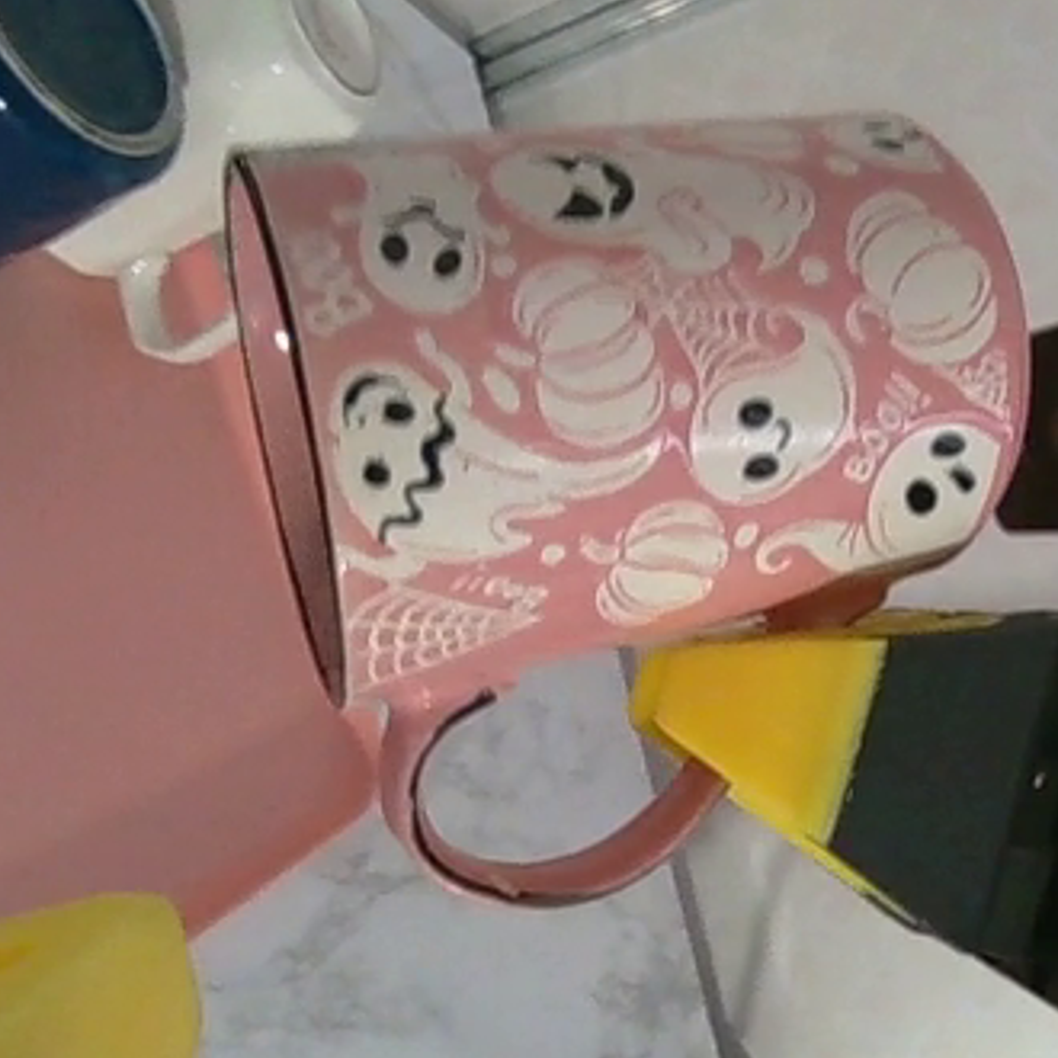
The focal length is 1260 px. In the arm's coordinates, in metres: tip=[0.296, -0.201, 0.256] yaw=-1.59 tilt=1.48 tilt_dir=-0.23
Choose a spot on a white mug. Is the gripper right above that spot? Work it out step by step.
White mug: at (267, 24)
Where the gripper would land: left of the picture
Offset right in the picture ≈ -0.019 m (measured in the arm's xy plane; from this camera angle, the point appears right of the landing spot)
Offset up in the picture ≈ 0.315 m
Picture right, in the arm's axes = (cos(yaw), sin(yaw)) = (cos(-1.59), sin(-1.59)) = (-0.019, -1.000)
Picture up, in the arm's axes = (-sin(yaw), cos(yaw)) = (1.000, -0.019)
Move = offset right × picture right + offset up × picture up = -0.019 × (-0.019, -1.000) + 0.315 × (1.000, -0.019) = (0.315, 0.013) m
Goal = tip + move = (0.296, -0.201) + (0.315, 0.013) = (0.611, -0.188) m
Length of the move = √(0.315² + 0.013²) = 0.315 m
Lined up (within 0.02 m)? 0.315 ≥ 0.02, so no
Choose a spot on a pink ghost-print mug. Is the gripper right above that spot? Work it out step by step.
Pink ghost-print mug: at (604, 389)
Where the gripper would land: left of the picture
Offset right in the picture ≈ 0.000 m
Offset up in the picture ≈ 0.087 m
Picture right, in the arm's axes = (cos(yaw), sin(yaw)) = (cos(-1.59), sin(-1.59)) = (-0.019, -1.000)
Picture up, in the arm's axes = (-sin(yaw), cos(yaw)) = (1.000, -0.019)
Move = offset right × picture right + offset up × picture up = 0.000 × (-0.019, -1.000) + 0.087 × (1.000, -0.019) = (0.087, -0.002) m
Goal = tip + move = (0.296, -0.201) + (0.087, -0.002) = (0.383, -0.203) m
Length of the move = √(0.087² + (-0.002)²) = 0.087 m
Lined up (within 0.02 m)? 0.087 ≥ 0.02, so no
